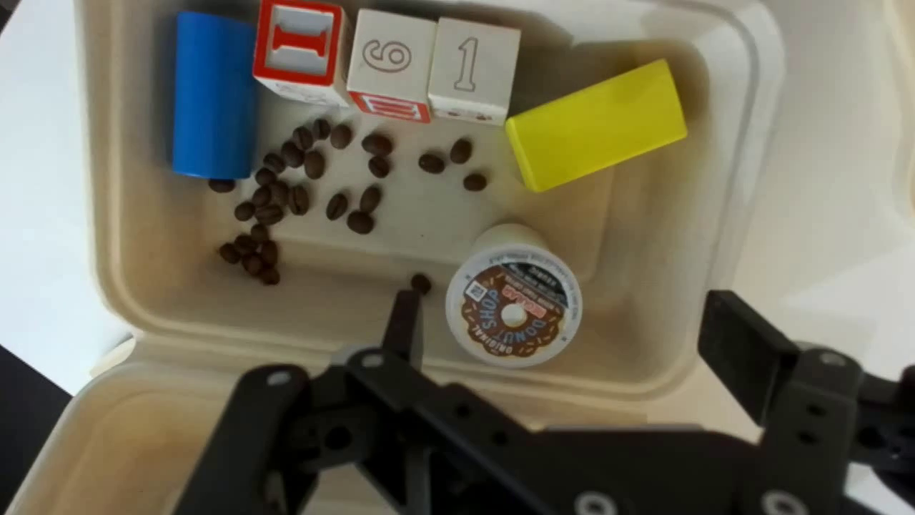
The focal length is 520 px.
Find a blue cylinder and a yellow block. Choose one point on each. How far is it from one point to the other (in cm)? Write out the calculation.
Blue cylinder: at (214, 96), depth ≈ 20.2 cm
Yellow block: at (597, 124), depth ≈ 19.1 cm
Gap across the image ≈ 14.5 cm
Depth gap = 20.2 - 19.1 = 1.1 cm
Distance = sqrt(gap across the image^2 + depth gap^2) = sqrt(14.5^2 + 1.1^2) = 14.5 cm
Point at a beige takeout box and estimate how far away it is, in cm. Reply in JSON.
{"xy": [115, 214], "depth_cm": 20.0}
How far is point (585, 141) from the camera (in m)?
0.192
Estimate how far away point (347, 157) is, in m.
0.228
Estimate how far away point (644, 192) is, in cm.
22.7
